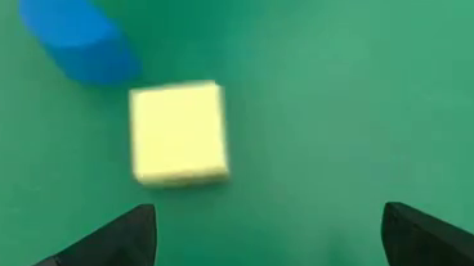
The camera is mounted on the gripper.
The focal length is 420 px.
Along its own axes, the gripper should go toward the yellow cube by 27 millimetres left and 13 millimetres up.
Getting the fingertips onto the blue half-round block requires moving 60 millimetres left, 43 millimetres up and 46 millimetres forward.
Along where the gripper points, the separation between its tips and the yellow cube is 42 millimetres.
